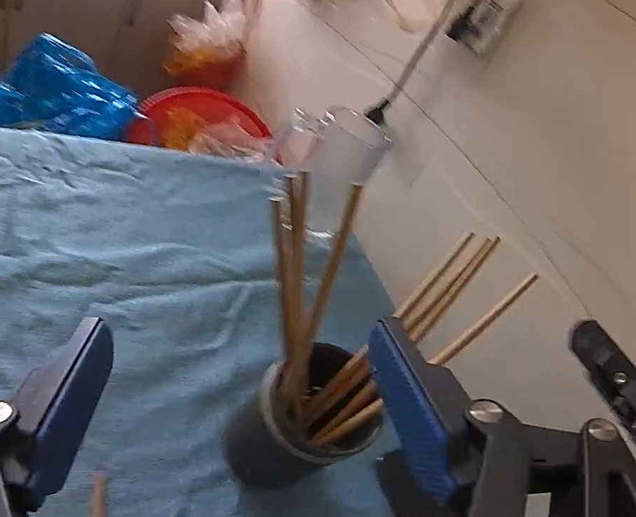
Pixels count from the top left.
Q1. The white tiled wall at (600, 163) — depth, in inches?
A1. approximately 16.7 in

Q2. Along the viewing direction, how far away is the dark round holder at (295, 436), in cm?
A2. approximately 23.9 cm

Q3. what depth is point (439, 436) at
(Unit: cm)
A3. approximately 8.4 cm

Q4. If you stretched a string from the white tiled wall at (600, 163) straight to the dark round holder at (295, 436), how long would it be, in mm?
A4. approximately 443 mm

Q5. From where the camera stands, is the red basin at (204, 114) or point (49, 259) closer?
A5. point (49, 259)

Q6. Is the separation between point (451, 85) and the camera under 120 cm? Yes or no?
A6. yes

